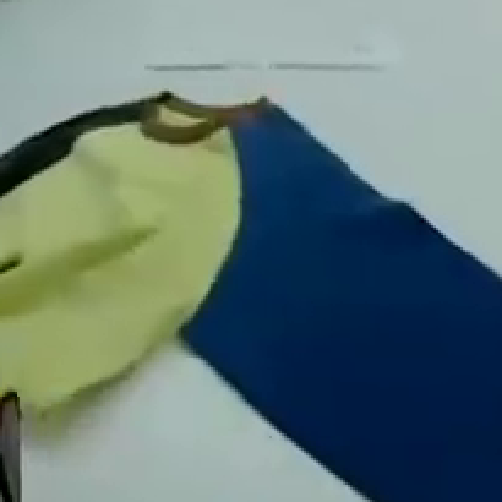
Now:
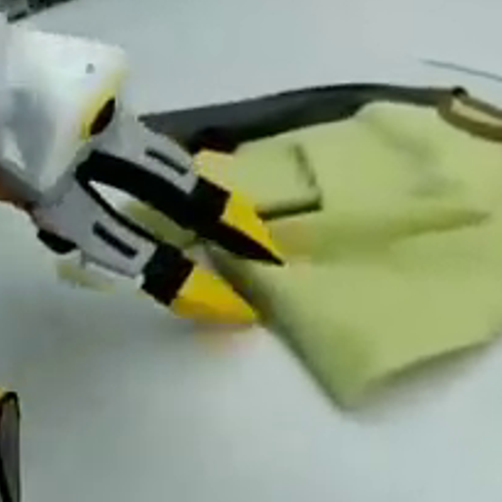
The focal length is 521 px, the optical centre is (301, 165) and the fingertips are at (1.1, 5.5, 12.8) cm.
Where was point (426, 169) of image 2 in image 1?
[109, 194]
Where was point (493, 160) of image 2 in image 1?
[175, 166]
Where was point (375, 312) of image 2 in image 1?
[48, 355]
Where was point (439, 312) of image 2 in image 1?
[97, 343]
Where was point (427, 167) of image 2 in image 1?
[110, 192]
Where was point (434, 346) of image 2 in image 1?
[85, 380]
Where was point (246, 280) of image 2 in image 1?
out of view
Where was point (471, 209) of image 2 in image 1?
[138, 227]
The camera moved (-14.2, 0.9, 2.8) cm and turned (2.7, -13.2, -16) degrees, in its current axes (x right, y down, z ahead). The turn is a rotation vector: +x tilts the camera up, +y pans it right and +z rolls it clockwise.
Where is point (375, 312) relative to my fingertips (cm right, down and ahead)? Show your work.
In image 1: (48, 355)
Lens distortion: too large to triangulate
Estimated depth ~ 24.4 cm
Right of the camera ~ 3.6 cm
Down from the camera ~ 7.1 cm
Offset = (right, down, depth) - fingertips = (3.6, 7.1, 24.4) - (1.1, 5.5, 12.8) = (2.5, 1.6, 11.6) cm
Is that point where the fingertips would close? no
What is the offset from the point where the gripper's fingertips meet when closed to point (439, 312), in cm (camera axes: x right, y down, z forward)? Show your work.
In image 1: (97, 343)
Lens distortion: too large to triangulate
Estimated depth ~ 24.3 cm
Right of the camera ~ 6.8 cm
Down from the camera ~ 7.2 cm
Offset = (right, down, depth) - fingertips = (6.8, 7.2, 24.3) - (1.1, 5.5, 12.8) = (5.7, 1.7, 11.5) cm
Is that point where the fingertips would close? no
